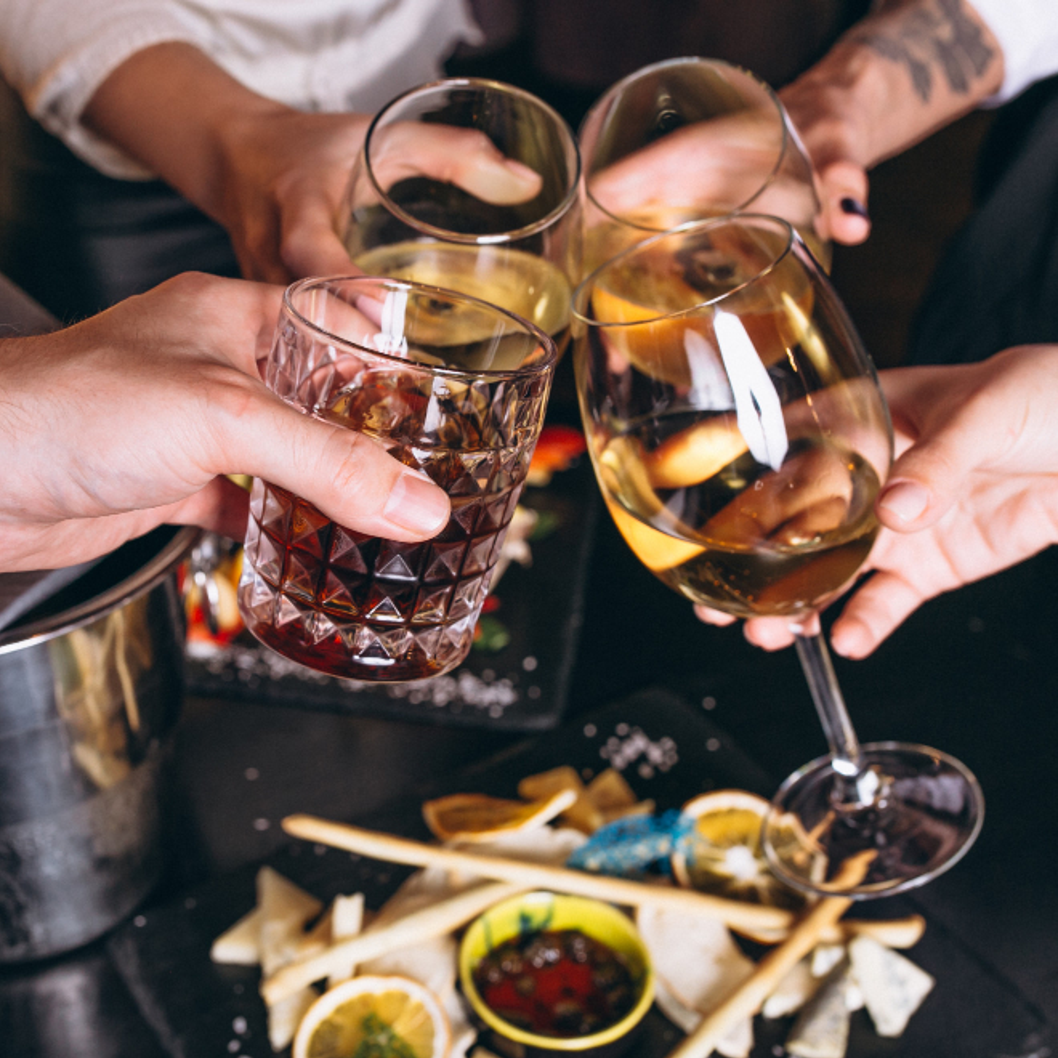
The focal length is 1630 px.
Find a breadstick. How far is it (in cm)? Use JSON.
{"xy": [536, 872], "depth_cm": 54.9}
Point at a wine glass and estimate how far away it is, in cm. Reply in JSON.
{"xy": [765, 508], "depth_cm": 47.7}
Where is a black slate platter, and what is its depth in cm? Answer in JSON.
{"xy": [488, 670], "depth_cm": 68.2}
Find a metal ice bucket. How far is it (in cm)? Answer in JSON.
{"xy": [58, 768], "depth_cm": 52.0}
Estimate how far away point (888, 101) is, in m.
0.732
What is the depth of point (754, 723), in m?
0.648
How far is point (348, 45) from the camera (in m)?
0.790
